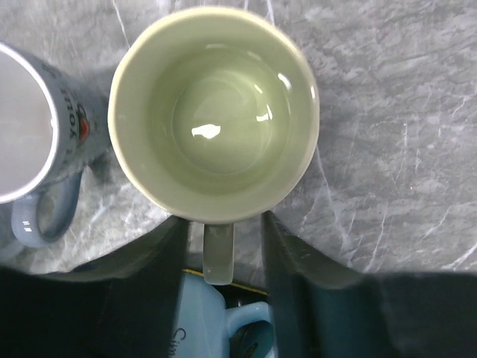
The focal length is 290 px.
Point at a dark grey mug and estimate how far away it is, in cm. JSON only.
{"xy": [54, 122], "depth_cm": 11.9}
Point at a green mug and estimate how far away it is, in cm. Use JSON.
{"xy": [214, 111], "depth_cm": 18.1}
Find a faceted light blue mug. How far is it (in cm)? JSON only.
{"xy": [204, 328], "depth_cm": 16.3}
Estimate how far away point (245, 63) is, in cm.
15.1
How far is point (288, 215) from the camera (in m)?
0.22
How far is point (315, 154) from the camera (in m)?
0.21
